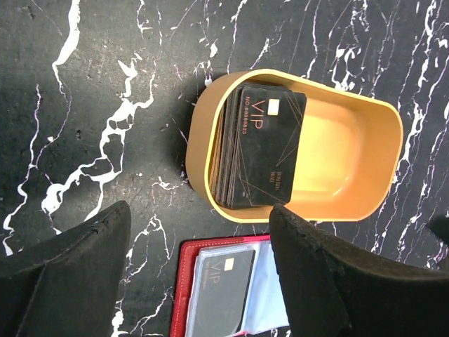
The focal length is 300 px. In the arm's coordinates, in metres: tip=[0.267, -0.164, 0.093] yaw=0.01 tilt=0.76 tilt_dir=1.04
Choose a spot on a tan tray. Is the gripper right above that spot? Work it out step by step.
Tan tray: at (352, 128)
Spot straight below the gripper: (151, 172)
Error right in the image ≈ 0.194 m
Error up in the image ≈ 0.024 m
Image right, in the arm's axes = (cos(yaw), sin(yaw)) = (cos(0.01), sin(0.01)) = (1.000, 0.010)
Image up, in the arm's axes = (-sin(yaw), cos(yaw)) = (-0.010, 1.000)
Move = error right · image right + error up · image up = 0.194 · (1.000, 0.010) + 0.024 · (-0.010, 1.000) = (0.194, 0.026) m
Target = tip + move = (0.267, -0.164) + (0.194, 0.026) = (0.461, -0.138) m
Distance to move = √(0.194² + 0.026²) = 0.196 m
Lined up (within 0.02 m)? 0.196 ≥ 0.02, so no
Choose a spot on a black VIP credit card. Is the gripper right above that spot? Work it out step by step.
Black VIP credit card: at (226, 269)
Spot straight below the gripper: (151, 172)
Error right in the image ≈ 0.059 m
Error up in the image ≈ -0.089 m
Image right, in the arm's axes = (cos(yaw), sin(yaw)) = (cos(0.01), sin(0.01)) = (1.000, 0.010)
Image up, in the arm's axes = (-sin(yaw), cos(yaw)) = (-0.010, 1.000)
Move = error right · image right + error up · image up = 0.059 · (1.000, 0.010) + (-0.089) · (-0.010, 1.000) = (0.060, -0.088) m
Target = tip + move = (0.267, -0.164) + (0.060, -0.088) = (0.327, -0.252) m
Distance to move = √(0.060² + (-0.088)²) = 0.107 m
Lined up (within 0.02 m)? 0.107 ≥ 0.02, so no
